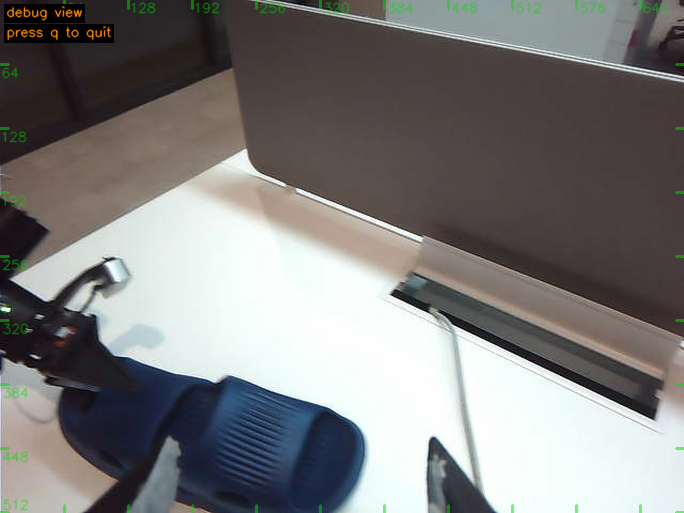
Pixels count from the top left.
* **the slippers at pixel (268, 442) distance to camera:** 45.0 centimeters.
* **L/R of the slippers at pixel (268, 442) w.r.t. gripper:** Left.
